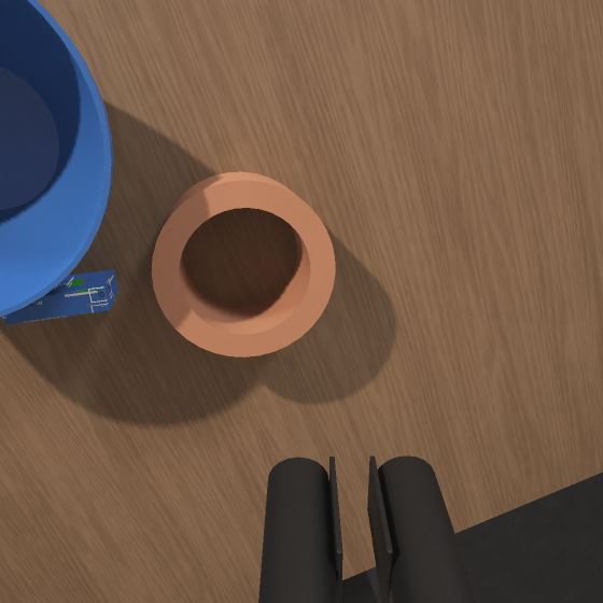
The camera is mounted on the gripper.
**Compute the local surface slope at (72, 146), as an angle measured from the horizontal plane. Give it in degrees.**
51

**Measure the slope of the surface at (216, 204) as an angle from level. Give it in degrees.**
0

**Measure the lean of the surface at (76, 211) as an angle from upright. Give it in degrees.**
29

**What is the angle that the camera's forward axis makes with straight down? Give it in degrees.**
21

